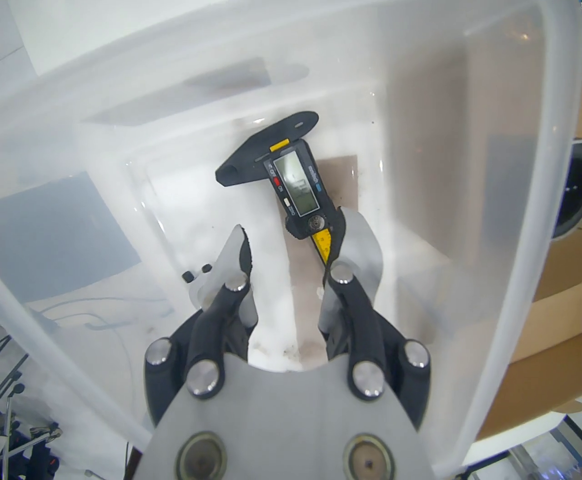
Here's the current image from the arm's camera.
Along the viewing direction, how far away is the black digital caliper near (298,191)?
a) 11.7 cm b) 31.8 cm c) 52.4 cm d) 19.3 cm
a
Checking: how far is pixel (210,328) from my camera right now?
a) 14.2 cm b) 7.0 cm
b
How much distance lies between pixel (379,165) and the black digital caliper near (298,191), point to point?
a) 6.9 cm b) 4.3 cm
a
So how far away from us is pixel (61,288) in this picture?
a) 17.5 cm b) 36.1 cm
a
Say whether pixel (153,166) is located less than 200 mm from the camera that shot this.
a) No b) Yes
b
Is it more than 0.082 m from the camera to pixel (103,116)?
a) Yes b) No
a
